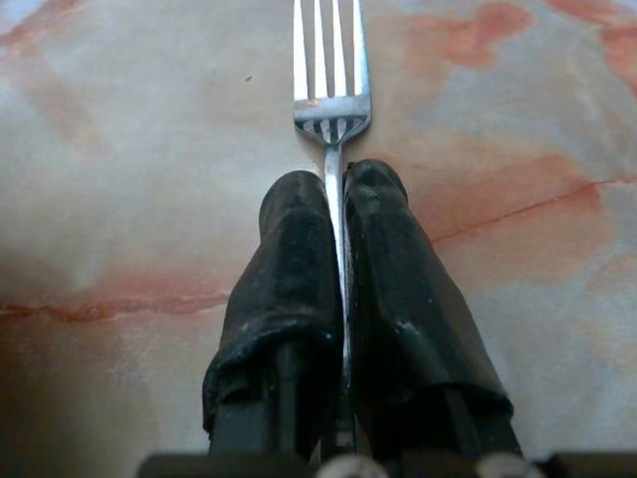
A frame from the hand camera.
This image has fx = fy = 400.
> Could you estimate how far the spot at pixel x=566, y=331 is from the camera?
8.9 centimeters
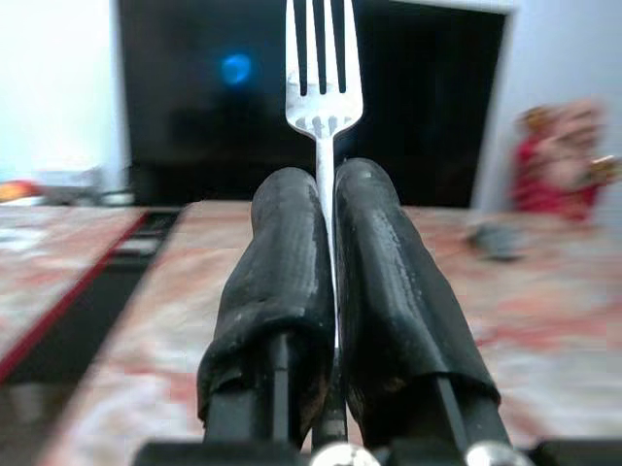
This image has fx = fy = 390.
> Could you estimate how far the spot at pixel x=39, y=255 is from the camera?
54.8 centimeters
